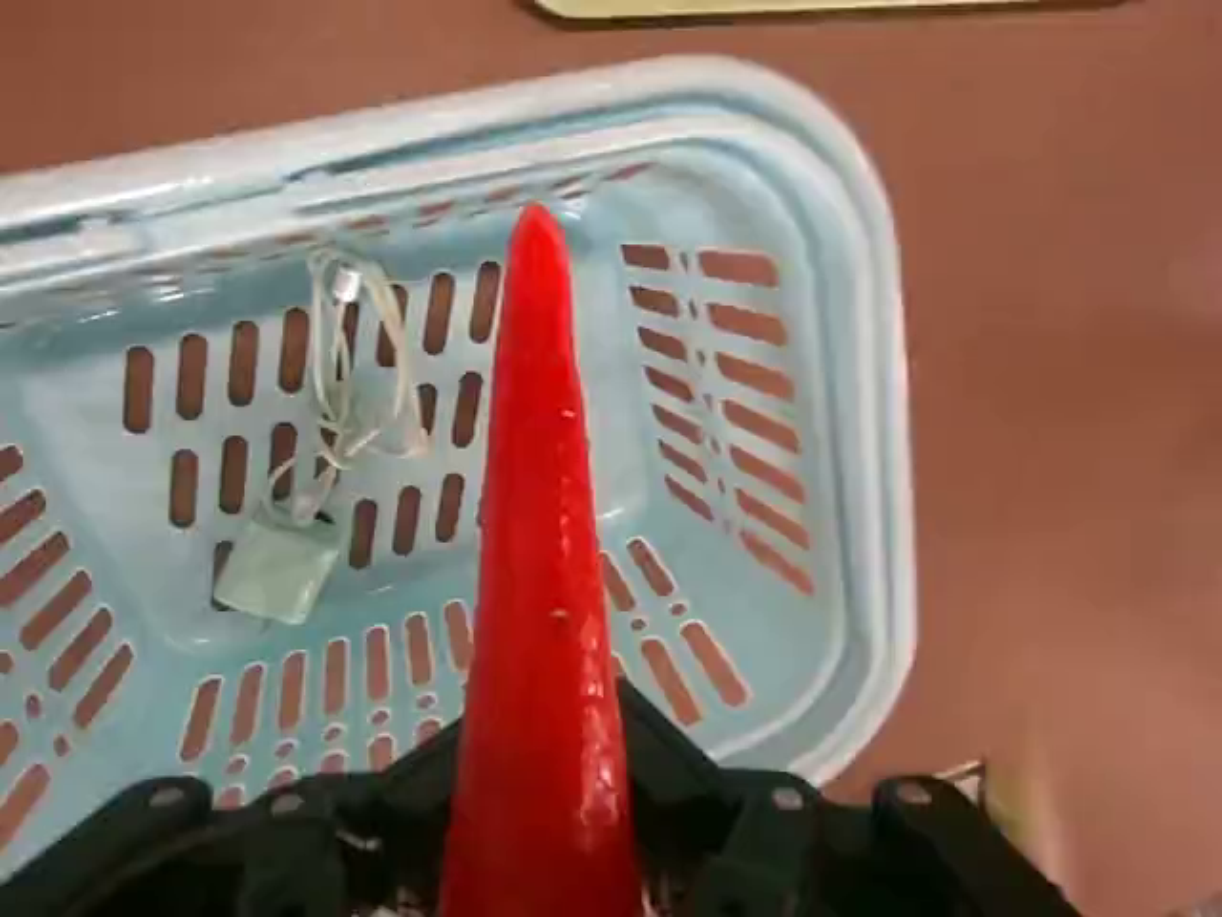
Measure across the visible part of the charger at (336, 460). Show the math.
Real size ≈ 16.2 cm
Opposite edges: (290, 623), (388, 280)
Apparent size = √((388 − 290)² + (623 − 280)²) = 357 px
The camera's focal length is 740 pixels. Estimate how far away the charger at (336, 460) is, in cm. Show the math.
Distance = focal length × real size ÷ apparent size = 740 × 16.2 ÷ 357 = 33.6 cm
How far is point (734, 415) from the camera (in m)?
0.284
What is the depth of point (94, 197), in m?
0.144
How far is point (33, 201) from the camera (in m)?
0.142
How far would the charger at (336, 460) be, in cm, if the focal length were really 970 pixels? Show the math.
Distance = focal length × real size ÷ apparent size = 970 × 16.2 ÷ 357 = 44.0 cm
